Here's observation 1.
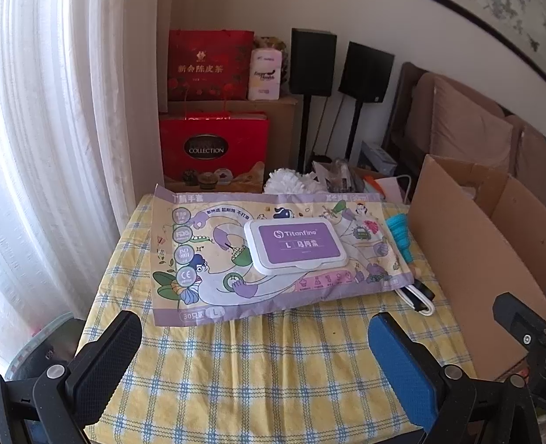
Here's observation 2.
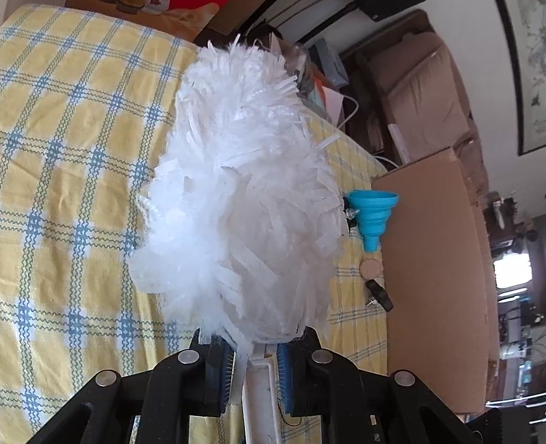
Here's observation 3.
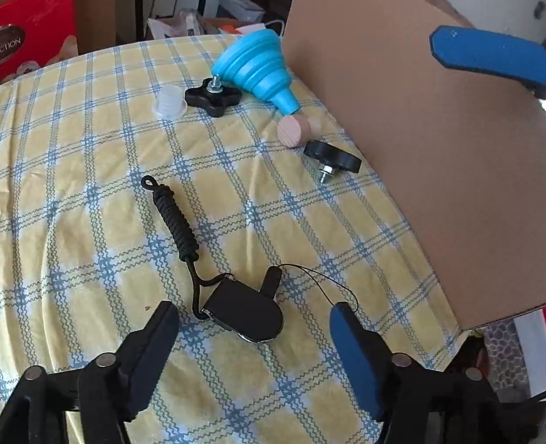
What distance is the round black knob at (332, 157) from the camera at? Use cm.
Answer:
16.9 centimeters
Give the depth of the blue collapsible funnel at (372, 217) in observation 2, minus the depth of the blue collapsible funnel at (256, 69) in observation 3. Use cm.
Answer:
10.4 centimeters
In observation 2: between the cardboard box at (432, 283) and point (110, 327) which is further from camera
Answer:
the cardboard box at (432, 283)
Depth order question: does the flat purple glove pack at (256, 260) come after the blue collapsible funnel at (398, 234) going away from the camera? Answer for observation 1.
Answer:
no
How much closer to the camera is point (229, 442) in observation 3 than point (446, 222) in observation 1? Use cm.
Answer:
24.8 centimeters
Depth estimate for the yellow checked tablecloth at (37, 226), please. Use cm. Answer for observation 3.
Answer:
11.2 centimeters
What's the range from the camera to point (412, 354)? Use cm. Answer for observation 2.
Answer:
28.1 centimeters
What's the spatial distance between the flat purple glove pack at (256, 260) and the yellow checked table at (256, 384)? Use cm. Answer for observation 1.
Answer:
12.0 centimeters
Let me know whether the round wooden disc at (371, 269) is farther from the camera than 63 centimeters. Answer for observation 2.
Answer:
no
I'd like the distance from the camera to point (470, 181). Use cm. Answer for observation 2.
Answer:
38.0 centimeters
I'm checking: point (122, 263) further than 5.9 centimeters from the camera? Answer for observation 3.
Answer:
yes
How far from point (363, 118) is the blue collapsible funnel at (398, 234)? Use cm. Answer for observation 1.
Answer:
92.5 centimeters
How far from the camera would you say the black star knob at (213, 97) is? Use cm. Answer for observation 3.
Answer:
18.8 centimeters
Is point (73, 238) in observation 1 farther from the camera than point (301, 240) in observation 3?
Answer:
yes
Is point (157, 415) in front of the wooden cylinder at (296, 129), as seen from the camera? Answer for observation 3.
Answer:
yes
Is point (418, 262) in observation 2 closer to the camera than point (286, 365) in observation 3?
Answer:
no
